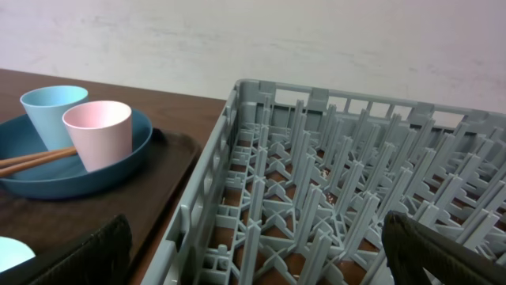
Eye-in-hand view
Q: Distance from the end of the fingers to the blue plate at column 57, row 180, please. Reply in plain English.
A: The distance from the fingertips to the blue plate is 10.5 in.
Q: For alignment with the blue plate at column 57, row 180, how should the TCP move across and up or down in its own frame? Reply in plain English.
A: Aligning the claw with the blue plate at column 57, row 180 in the tool frame takes 8.0 in to the left and 3.0 in down.
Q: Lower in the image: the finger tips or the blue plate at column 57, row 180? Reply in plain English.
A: The finger tips are lower in the image.
